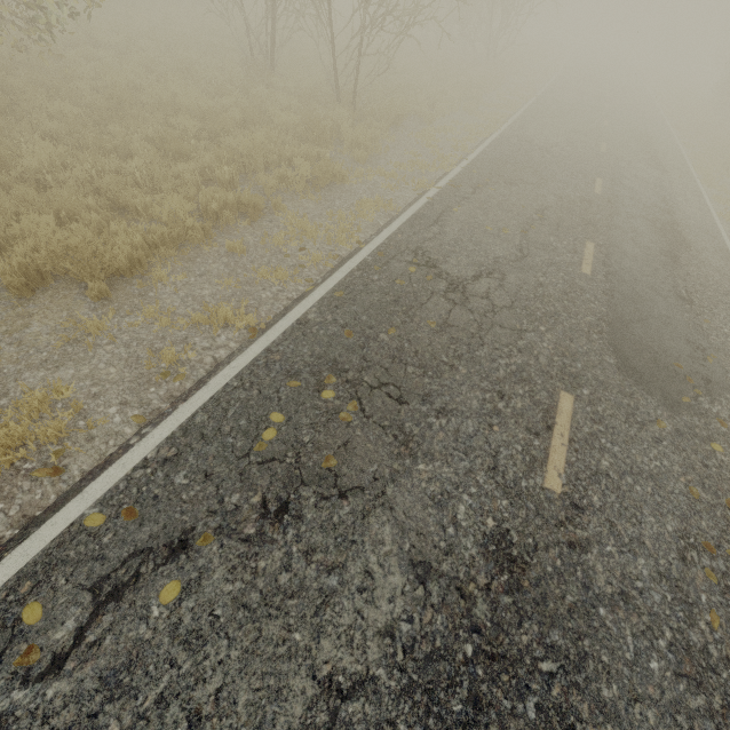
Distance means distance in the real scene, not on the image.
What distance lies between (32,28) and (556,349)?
1219 centimetres

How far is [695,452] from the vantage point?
14.7 feet

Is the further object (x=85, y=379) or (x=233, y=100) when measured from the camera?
(x=233, y=100)

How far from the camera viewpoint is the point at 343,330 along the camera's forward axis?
4.89 metres

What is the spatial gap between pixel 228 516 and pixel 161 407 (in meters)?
1.49

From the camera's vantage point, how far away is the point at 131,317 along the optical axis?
464cm

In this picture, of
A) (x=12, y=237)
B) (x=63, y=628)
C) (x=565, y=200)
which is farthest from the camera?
(x=565, y=200)

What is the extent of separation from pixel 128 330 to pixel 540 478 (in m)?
5.06

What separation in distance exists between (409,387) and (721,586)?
348 centimetres

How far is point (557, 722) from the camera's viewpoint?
2552 mm

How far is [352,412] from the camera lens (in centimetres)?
400

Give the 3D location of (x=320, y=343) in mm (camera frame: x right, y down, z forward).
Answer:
(-562, -271, 4656)

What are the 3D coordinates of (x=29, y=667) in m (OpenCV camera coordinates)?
(-2.14, 1.93, 2.33)

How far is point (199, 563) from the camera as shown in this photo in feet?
9.33

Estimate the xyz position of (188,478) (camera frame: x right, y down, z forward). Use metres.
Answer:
(-1.58, 1.02, 3.28)

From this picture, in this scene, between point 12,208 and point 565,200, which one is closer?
point 12,208

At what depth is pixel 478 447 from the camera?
3946 millimetres

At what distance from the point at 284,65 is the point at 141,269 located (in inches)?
521

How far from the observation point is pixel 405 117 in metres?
12.0

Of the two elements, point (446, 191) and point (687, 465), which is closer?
point (687, 465)

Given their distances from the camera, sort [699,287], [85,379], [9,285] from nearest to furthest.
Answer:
[85,379] < [9,285] < [699,287]

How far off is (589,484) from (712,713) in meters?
1.78

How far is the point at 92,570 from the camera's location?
8.94 feet
